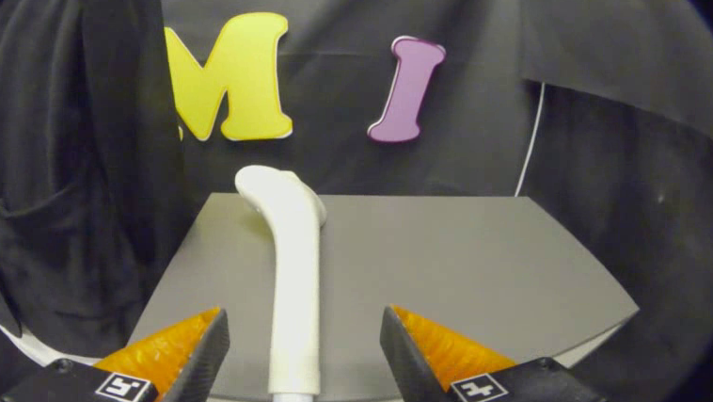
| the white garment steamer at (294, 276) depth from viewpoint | 8.3 in. |
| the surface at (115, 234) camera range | 7.9 in. |
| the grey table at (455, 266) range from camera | 12.1 in. |
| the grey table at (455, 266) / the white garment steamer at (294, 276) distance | 7.1 in. |
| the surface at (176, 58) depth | 19.4 in. |
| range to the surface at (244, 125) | 24.5 in. |
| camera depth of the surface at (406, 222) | 15.3 in. |
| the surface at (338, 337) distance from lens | 8.4 in. |
